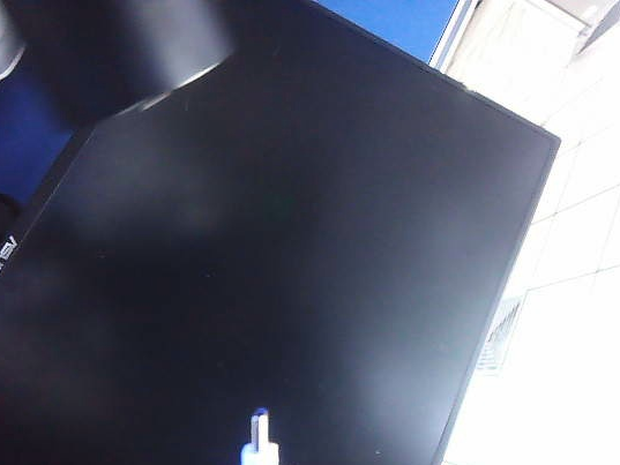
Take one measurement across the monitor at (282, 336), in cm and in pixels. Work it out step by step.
Real size ≈ 34.4 cm
Edge pixels: (24, 241), (457, 402)
Size in the image = √((457 − 24)² + (402 − 241)²) = 462 px
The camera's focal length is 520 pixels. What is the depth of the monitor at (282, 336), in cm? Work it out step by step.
Distance = focal length × real size / size in the image = 520 × 34.4 / 462 = 38.7 cm
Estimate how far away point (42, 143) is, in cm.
58.7
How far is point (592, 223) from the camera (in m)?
2.76
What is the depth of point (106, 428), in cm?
37.1
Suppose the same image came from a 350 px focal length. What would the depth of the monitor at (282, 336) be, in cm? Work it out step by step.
Distance = focal length × real size / size in the image = 350 × 34.4 / 462 = 26.1 cm
